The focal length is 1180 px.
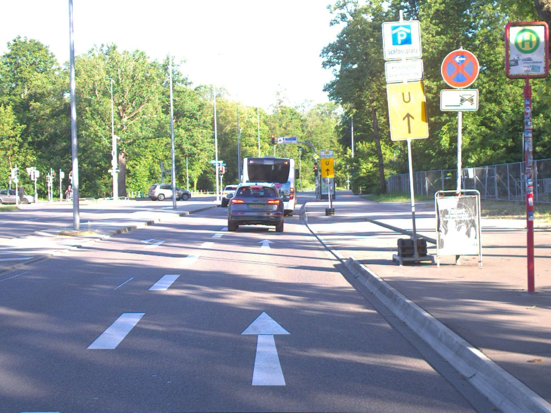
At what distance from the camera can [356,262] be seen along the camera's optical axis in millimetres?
21889

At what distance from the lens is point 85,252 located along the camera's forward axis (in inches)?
986

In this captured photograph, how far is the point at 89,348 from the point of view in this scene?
10.6 metres

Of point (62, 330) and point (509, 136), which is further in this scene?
point (509, 136)

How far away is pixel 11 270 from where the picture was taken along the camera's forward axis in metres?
19.4

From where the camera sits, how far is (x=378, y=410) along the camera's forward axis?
7.70m

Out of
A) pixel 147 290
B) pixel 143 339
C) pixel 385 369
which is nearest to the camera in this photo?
pixel 385 369

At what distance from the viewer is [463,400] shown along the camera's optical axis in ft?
26.3

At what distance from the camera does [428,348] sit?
35.1ft

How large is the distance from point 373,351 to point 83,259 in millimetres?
13191

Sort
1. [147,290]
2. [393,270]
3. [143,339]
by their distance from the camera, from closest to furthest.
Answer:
[143,339]
[147,290]
[393,270]

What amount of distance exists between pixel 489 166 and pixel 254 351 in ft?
229

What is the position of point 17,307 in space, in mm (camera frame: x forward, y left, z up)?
(13787, 3027, -1177)

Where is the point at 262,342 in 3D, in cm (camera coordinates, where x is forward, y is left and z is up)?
(1085, 12, -124)

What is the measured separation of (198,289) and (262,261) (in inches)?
251

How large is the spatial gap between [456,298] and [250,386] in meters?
5.23

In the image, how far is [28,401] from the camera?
26.1 ft

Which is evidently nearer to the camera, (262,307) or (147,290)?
(262,307)

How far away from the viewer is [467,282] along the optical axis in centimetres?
1509

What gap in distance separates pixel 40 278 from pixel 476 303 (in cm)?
799

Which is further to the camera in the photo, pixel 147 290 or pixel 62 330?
pixel 147 290

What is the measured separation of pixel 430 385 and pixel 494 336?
151cm

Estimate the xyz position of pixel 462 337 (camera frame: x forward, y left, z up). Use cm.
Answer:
(1011, -160, -111)
